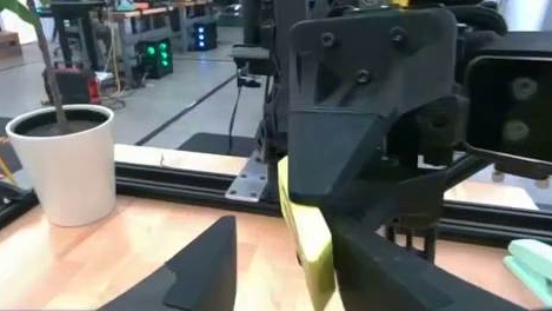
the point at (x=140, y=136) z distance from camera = 321 centimeters
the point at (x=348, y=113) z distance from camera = 13 centimeters
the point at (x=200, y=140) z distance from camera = 299 centimeters
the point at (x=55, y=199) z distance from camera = 48 centimeters
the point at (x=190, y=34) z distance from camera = 568 centimeters
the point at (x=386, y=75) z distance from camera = 14 centimeters
